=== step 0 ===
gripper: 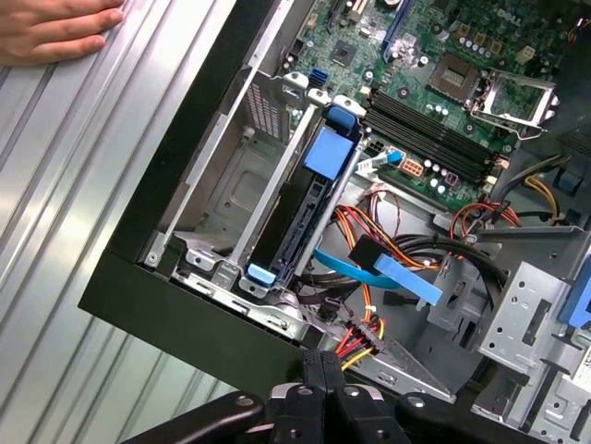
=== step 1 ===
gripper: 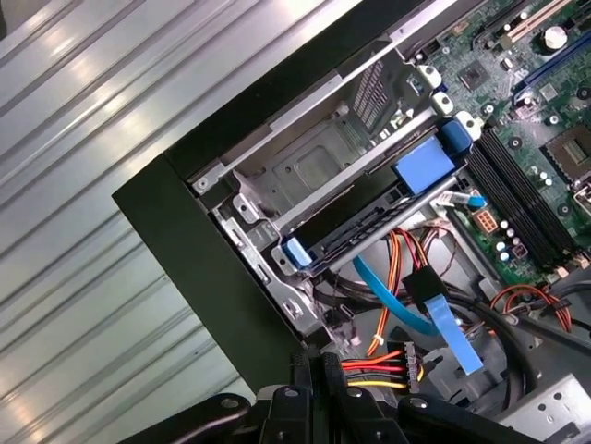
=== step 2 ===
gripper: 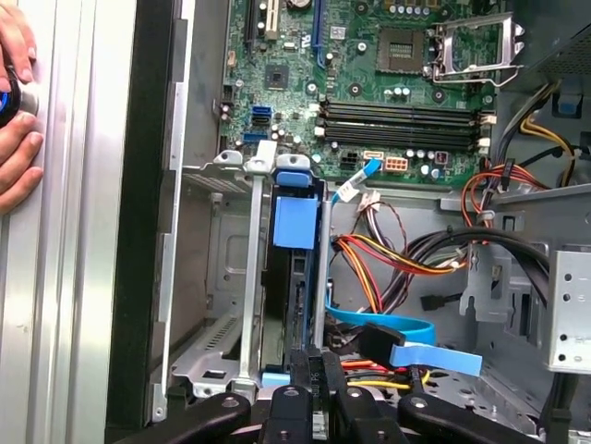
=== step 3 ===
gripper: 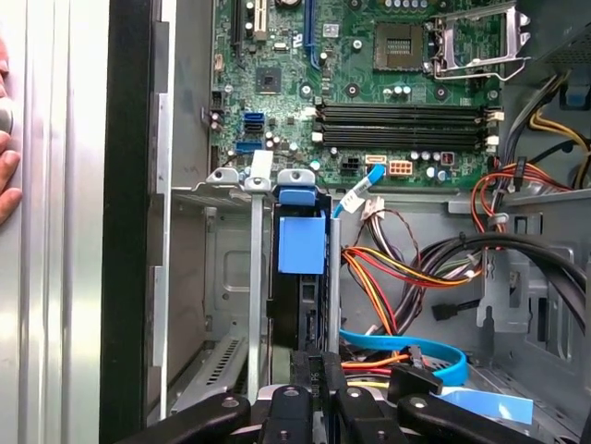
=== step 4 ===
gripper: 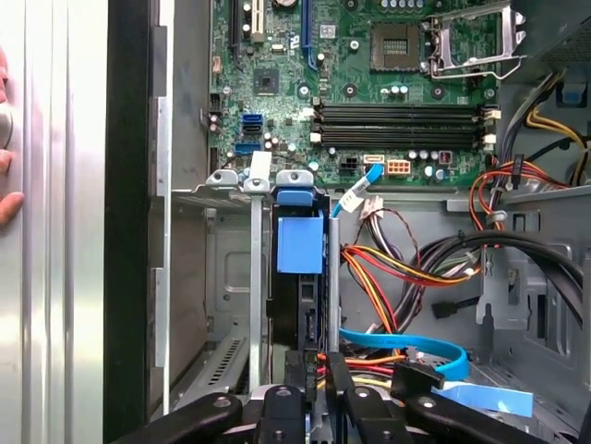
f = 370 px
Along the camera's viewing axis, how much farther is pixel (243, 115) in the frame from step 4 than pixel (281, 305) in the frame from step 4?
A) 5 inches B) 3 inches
A) 5 inches
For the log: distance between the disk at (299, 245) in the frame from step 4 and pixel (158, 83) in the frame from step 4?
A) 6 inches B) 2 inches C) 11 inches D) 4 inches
D) 4 inches
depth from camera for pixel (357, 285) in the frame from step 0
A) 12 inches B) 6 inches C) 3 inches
A) 12 inches
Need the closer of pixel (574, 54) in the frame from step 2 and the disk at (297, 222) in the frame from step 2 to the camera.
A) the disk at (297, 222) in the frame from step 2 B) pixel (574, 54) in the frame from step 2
A) the disk at (297, 222) in the frame from step 2
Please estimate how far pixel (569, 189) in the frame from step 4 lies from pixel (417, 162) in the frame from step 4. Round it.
5 inches
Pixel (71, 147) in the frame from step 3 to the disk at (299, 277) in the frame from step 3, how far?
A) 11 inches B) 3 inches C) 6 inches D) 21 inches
A) 11 inches
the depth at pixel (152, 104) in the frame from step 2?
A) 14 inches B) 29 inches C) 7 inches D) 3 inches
C) 7 inches
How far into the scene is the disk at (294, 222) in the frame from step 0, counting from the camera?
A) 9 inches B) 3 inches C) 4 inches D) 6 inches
A) 9 inches
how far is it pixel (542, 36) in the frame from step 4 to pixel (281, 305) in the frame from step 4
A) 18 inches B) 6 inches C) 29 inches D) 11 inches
D) 11 inches
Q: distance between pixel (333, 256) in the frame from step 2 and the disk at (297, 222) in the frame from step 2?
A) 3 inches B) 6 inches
B) 6 inches
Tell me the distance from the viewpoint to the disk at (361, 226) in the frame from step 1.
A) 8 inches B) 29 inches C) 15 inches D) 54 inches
A) 8 inches
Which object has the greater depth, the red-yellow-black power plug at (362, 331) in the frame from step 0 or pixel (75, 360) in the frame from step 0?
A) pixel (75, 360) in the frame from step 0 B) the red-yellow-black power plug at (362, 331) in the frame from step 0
A) pixel (75, 360) in the frame from step 0
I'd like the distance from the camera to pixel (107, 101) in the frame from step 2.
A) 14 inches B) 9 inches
A) 14 inches
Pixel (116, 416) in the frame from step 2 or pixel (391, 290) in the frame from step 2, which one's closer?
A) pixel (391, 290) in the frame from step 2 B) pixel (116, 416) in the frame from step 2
B) pixel (116, 416) in the frame from step 2
